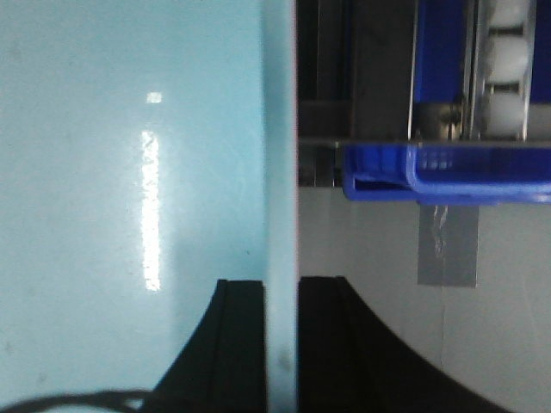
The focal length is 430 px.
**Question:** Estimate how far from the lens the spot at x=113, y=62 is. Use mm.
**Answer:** 194 millimeters

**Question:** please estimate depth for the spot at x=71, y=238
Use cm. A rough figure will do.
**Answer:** 19 centimeters

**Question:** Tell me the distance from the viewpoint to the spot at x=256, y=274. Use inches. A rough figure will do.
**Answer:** 9 inches

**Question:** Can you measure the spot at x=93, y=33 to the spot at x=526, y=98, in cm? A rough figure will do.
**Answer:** 26 centimeters

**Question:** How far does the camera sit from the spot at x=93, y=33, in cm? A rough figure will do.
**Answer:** 21 centimeters

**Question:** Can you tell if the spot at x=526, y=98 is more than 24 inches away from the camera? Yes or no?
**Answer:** No

